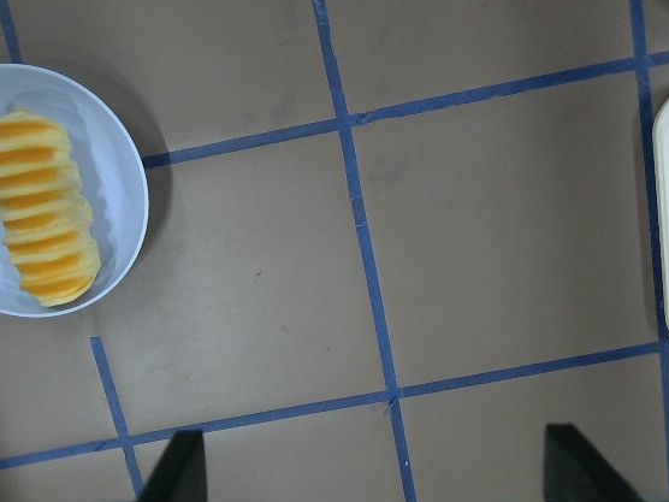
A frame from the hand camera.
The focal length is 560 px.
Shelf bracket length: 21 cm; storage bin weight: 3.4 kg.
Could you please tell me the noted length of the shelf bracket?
The shelf bracket's noted length is 21 cm.

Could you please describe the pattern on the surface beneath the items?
It has a grid of blue lines on a brownish-grey background.

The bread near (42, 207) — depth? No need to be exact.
42 cm

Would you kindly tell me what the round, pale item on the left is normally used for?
It is a dish normally used for holding or serving food.

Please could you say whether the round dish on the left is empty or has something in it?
It has something in it.

